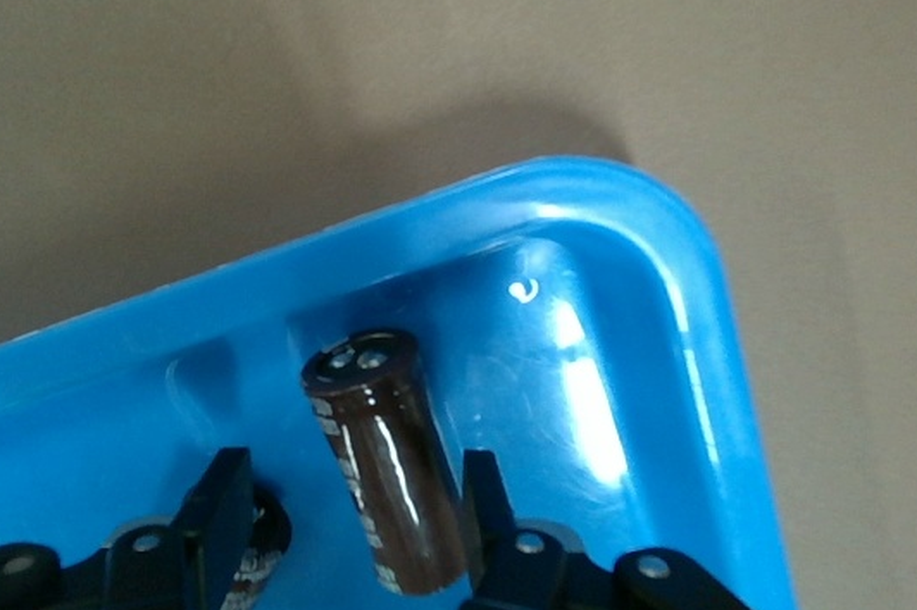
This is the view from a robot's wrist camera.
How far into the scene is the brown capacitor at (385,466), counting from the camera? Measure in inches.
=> 6.0
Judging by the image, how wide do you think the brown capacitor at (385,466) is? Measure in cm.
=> 2.4
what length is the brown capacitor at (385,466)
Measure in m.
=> 0.065
